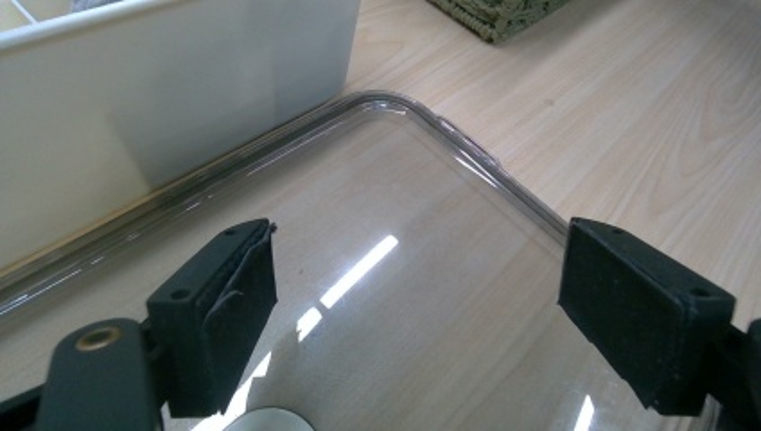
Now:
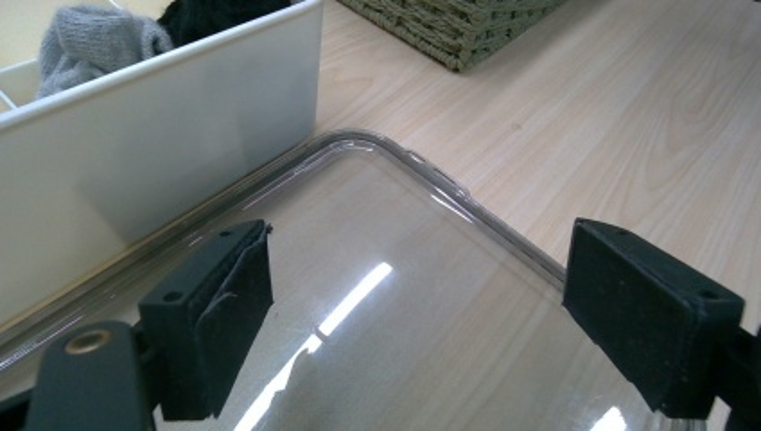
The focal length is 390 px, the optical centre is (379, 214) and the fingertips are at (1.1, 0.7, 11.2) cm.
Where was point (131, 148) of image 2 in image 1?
[162, 82]
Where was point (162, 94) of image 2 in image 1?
[198, 26]
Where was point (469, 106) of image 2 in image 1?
[502, 78]
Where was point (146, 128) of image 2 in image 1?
[178, 62]
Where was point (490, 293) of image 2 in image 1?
[518, 266]
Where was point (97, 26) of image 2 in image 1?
out of view
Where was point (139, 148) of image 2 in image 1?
[170, 83]
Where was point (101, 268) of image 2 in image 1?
[124, 210]
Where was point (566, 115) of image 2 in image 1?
[599, 95]
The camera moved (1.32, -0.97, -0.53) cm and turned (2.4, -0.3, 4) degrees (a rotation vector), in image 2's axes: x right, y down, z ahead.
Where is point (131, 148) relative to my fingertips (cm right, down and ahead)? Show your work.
Same point in image 1: (162, 82)
Lens distortion: small
Corrected for the turn = (162, 82) rotated by (-2.4, 0.3, -4) degrees = (159, 115)
Shift in y = 115 - 148 = -33 px
Pixels from centre = 115 - 214 = -99 px
Depth = (focal length * move down - pixels from centre * move ahead) / shift = (390 * (-0.97) - (-99) * (-0.53)) / (-33) = (-378.3 - 52.47) / (-33) = -430.77 / (-33) = 13.1 cm
Right of the camera = (x - centre x) * depth / focal length = (131 - 379) * 13.1 / 390 = -8.3 cm
Down from the camera = (y - centre y) * depth / focal length = (148 - 214) * 13.1 / 390 = -2.2 cm
Offset = (right, down, depth) - fingertips = (-8.3, -2.2, 13.1) - (1.1, 0.7, 11.2) = (-9.4, -2.9, 1.9) cm
Between the fingers? no
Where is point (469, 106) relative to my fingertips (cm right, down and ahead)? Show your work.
Same point in image 1: (502, 78)
Lens distortion: small
Corrected for the turn = (502, 78) rotated by (-2.4, 0.3, -4) degrees = (493, 88)
Shift in x = 493 - 469 = 24 px
Pixels from centre = 493 - 379 = 114 px
Depth = (focal length * move right - pixels from centre * move ahead) / shift = (390 * 1.32 - 114 * (-0.53)) / 24 = (514.8 - (-60.42)) / 24 = 575.22 / 24 = 24.0 cm
Right of the camera = (x - centre x) * depth / focal length = (469 - 379) * 24.0 / 390 = 5.5 cm
Down from the camera = (y - centre y) * depth / focal length = (106 - 214) * 24.0 / 390 = -6.6 cm
Offset = (right, down, depth) - fingertips = (5.5, -6.6, 24.0) - (1.1, 0.7, 11.2) = (4.4, -7.3, 12.8) cm
Between the fingers? no
